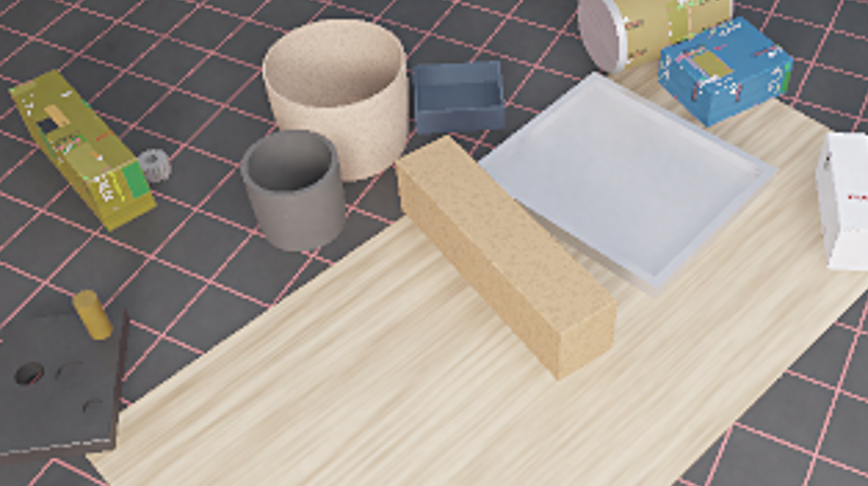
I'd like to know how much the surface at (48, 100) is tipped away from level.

0°

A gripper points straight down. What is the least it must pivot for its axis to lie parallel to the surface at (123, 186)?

0°

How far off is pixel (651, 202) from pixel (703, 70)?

5 in

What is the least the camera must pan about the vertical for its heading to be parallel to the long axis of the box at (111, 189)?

34°

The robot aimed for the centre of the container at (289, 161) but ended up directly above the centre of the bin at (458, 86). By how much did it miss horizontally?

7 in

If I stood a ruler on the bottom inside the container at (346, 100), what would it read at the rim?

3 in

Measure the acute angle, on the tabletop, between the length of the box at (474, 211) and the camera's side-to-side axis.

57°

